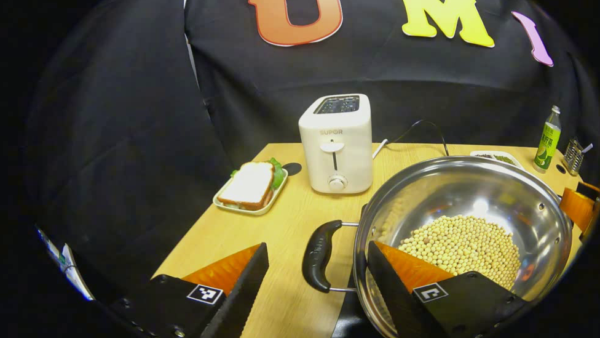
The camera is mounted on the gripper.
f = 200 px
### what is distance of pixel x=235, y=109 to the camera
The camera is 61.7 cm from pixel x=235, y=109.

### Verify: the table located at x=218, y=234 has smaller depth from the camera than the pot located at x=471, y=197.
No.

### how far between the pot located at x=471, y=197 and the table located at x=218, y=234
Looks like 39.8 cm.

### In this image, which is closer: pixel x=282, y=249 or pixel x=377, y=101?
That would be pixel x=282, y=249.

